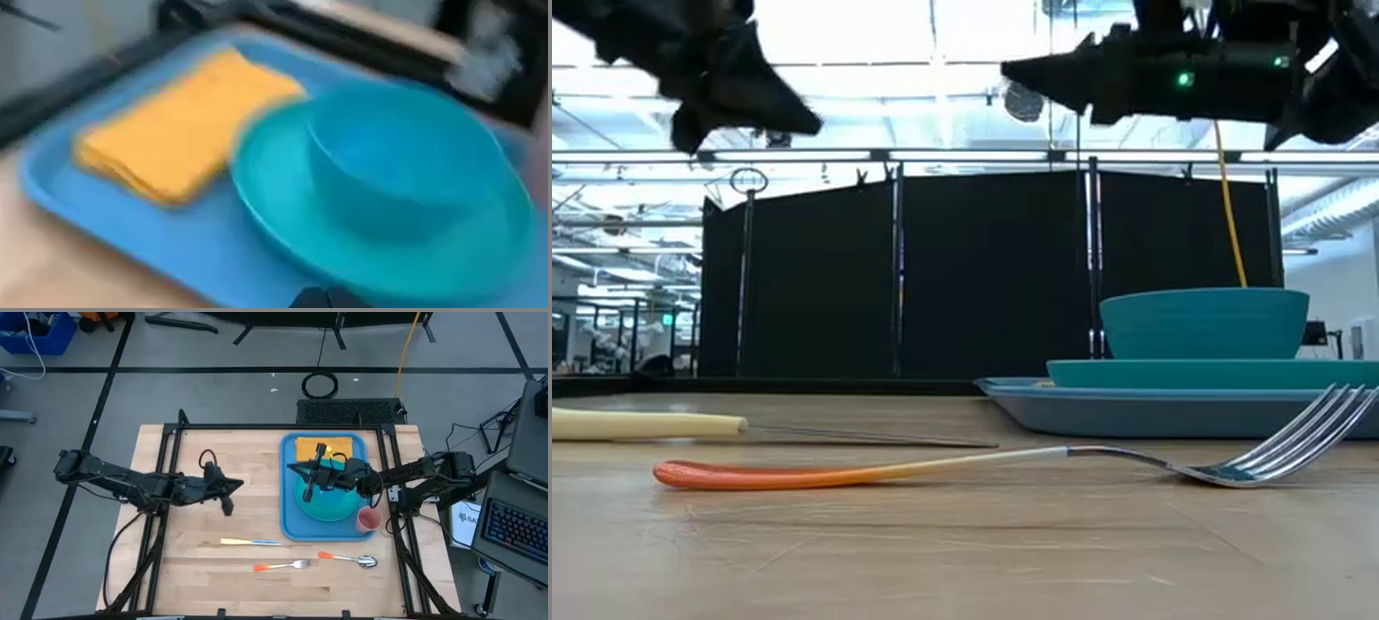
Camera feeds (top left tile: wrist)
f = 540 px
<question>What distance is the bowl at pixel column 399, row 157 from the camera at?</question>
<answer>0.456 meters.</answer>
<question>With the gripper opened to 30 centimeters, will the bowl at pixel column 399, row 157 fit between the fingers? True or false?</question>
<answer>True.</answer>
